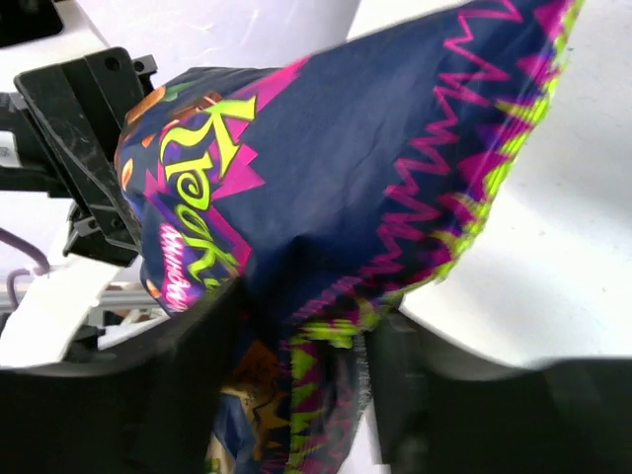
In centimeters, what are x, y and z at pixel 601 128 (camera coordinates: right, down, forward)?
(22.7, -9.1, 30.4)

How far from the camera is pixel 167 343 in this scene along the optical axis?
0.08 m

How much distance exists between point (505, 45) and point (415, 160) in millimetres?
26

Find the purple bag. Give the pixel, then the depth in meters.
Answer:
(376,148), 0.089 meters

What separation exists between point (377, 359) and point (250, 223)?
5.4 centimetres

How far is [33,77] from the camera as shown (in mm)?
196

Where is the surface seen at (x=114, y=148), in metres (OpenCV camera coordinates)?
(-0.110, -0.051, 0.209)

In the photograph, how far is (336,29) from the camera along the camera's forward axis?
25.53 inches

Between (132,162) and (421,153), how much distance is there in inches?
4.78

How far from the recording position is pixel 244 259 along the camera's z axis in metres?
0.12

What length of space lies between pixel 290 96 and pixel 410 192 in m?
0.04

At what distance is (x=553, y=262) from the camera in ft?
1.09

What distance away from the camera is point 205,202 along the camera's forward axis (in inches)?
5.06

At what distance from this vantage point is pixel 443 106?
77mm

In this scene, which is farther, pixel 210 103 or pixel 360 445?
pixel 360 445

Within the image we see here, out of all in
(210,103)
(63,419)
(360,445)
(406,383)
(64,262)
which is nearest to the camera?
(63,419)

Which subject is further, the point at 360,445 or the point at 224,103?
the point at 360,445

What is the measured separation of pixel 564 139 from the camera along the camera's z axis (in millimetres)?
328
